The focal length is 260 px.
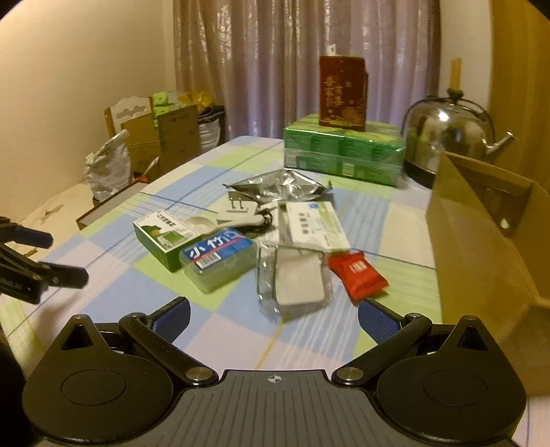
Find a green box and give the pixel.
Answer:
(163, 237)

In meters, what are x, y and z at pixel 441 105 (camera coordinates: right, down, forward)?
(0.388, -0.316, 0.450)

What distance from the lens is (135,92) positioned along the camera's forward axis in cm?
143.9

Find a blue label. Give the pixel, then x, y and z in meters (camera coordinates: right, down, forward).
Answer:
(218, 258), at (-0.063, 0.020, 0.283)

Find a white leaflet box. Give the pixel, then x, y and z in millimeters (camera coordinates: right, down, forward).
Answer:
[311,224], at (49, -22, 350)

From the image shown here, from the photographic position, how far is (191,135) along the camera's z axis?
4.411 ft

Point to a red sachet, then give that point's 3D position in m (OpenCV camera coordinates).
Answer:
(358,277), at (0.091, 0.041, 0.275)

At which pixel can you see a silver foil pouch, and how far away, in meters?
(278, 186), 0.426 meters

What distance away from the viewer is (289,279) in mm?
271

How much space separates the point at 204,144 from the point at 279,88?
0.573 metres

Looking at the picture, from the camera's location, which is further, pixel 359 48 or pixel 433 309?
pixel 359 48

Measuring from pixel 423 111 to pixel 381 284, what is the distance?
1.503ft

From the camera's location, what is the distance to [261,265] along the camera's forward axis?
0.273m

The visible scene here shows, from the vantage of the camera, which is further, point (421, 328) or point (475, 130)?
point (475, 130)

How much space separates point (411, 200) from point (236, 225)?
0.347 m

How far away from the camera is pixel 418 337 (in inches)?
2.75

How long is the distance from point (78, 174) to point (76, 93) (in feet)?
1.762

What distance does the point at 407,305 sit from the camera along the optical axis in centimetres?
26.0

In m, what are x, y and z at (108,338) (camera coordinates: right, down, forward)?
(-0.059, 0.034, 0.072)

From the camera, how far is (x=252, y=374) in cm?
5.9

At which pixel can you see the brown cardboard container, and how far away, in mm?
(492, 241), 160 mm

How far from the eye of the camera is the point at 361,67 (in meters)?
0.427

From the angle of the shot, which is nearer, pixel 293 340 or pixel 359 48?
pixel 293 340
